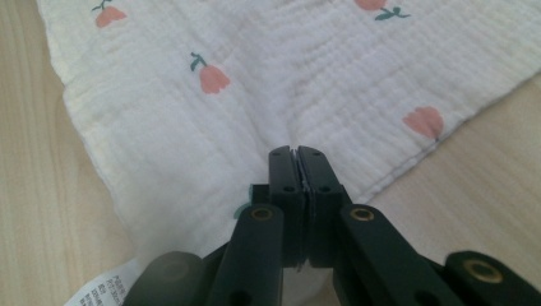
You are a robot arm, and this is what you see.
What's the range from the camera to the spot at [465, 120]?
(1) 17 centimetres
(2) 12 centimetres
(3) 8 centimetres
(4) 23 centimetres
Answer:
(2) 12 centimetres
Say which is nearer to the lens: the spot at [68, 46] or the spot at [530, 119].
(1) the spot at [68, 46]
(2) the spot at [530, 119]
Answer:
(2) the spot at [530, 119]
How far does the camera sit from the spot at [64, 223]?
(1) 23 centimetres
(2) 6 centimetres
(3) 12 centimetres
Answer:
(3) 12 centimetres
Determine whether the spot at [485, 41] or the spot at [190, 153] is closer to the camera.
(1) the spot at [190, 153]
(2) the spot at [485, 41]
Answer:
(1) the spot at [190, 153]
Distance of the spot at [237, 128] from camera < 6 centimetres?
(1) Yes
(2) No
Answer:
(2) No
